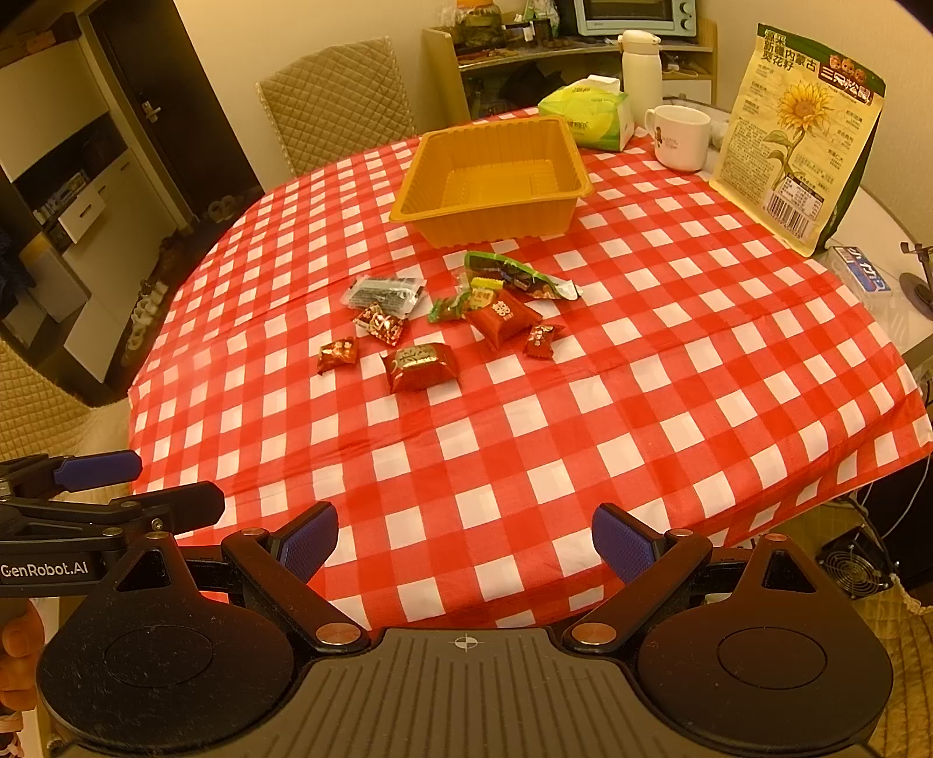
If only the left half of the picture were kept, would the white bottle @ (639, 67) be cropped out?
yes

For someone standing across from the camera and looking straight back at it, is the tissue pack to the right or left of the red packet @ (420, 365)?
left

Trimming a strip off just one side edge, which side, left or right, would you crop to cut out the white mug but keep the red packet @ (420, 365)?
right

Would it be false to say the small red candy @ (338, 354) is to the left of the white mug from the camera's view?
no

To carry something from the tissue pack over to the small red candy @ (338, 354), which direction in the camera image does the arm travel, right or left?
left

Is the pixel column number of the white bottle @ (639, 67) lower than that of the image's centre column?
no

